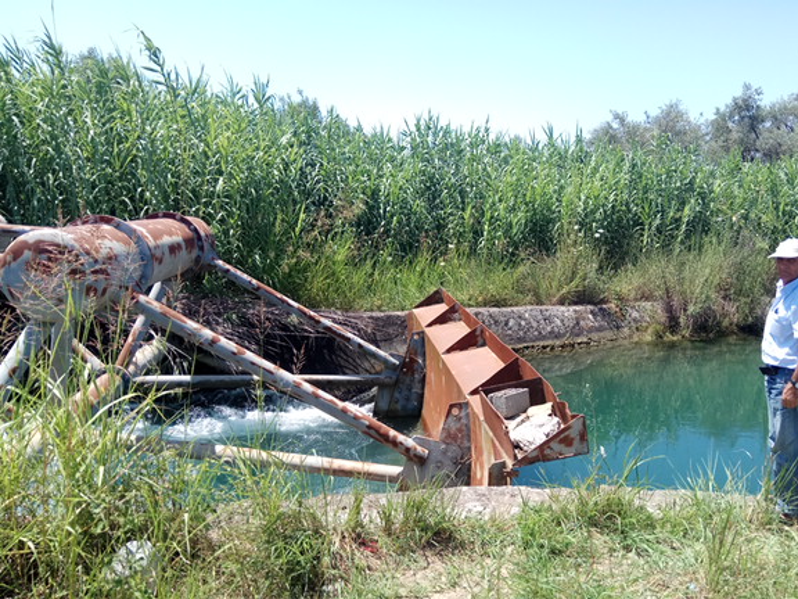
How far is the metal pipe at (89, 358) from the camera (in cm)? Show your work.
Endpoints: (72, 341), (104, 371)
Real span ≈ 28.1 cm
Span in the image = √((104 - 72)² + (371 - 341)²) = 44 px
Focal length ≈ 720 px
Distance = focal length · real span / span in the image = 720 · 28.1 / 44 = 459.8 cm
